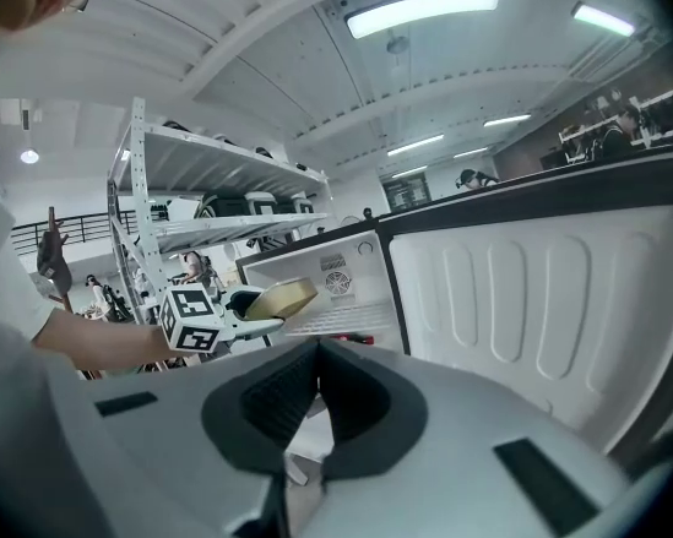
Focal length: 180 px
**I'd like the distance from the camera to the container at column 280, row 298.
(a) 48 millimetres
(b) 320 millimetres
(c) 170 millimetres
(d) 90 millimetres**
b

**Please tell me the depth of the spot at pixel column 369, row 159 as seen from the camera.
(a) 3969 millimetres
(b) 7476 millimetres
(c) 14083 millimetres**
a

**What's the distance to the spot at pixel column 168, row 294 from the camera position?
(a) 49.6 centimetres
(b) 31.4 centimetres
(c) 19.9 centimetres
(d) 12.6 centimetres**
c

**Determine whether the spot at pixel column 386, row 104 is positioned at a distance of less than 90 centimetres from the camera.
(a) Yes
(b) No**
b

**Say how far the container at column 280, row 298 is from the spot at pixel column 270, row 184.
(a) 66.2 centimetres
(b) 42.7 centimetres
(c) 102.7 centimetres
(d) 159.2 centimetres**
d

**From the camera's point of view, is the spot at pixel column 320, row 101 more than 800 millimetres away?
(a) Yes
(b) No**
a

